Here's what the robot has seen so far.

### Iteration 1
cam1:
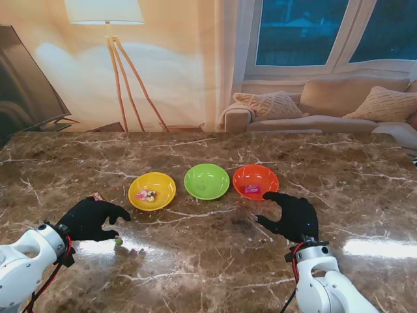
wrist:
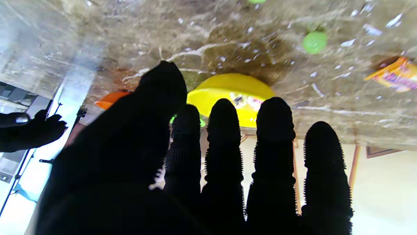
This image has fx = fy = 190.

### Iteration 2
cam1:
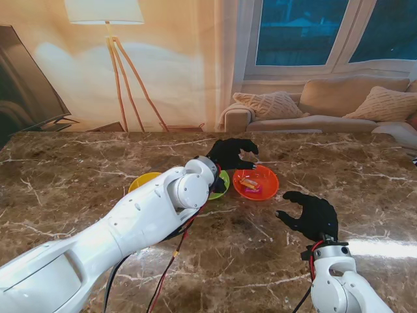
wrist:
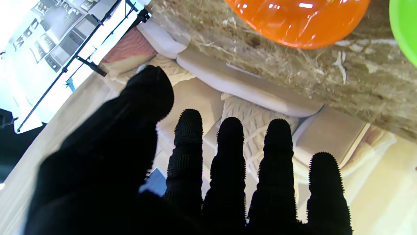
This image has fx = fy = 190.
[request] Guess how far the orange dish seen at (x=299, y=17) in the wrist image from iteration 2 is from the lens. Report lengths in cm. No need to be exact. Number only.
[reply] 19
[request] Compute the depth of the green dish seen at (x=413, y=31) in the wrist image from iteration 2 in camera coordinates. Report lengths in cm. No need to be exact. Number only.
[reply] 12
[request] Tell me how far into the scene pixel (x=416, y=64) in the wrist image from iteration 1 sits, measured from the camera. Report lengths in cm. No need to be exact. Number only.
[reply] 17
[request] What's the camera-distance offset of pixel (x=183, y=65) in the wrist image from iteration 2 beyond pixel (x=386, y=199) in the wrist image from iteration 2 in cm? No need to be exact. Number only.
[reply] 36
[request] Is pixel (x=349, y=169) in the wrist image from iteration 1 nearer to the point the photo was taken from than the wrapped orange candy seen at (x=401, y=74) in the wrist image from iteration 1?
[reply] no
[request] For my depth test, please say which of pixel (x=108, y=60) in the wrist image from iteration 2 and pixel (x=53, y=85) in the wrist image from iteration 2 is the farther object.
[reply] pixel (x=53, y=85) in the wrist image from iteration 2
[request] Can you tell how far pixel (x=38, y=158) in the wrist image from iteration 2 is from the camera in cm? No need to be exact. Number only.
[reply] 69
